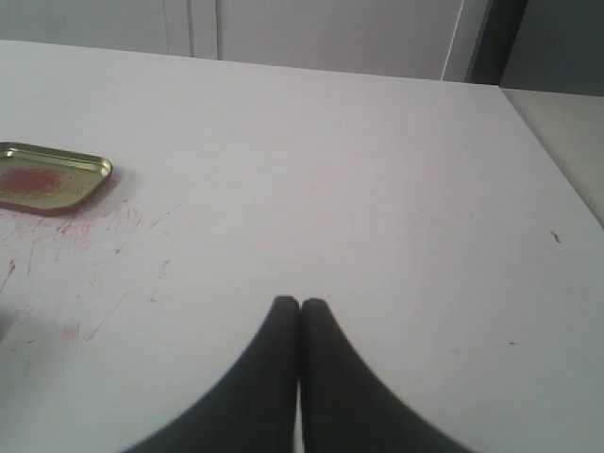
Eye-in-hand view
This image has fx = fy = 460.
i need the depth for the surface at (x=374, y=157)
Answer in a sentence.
In camera coordinates, the surface at (x=374, y=157) has a depth of 0.495 meters.
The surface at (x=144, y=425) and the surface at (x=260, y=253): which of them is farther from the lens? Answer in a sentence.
Between the surface at (x=144, y=425) and the surface at (x=260, y=253), the one lying at greater depth is the surface at (x=260, y=253).
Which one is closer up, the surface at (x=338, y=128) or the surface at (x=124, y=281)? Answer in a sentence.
Between the surface at (x=124, y=281) and the surface at (x=338, y=128), the nearer to the camera turns out to be the surface at (x=124, y=281).
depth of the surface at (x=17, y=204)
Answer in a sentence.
Along the camera's viewing axis, the surface at (x=17, y=204) is 0.376 meters out.
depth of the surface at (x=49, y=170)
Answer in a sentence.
The camera sees the surface at (x=49, y=170) at a depth of 0.432 meters.
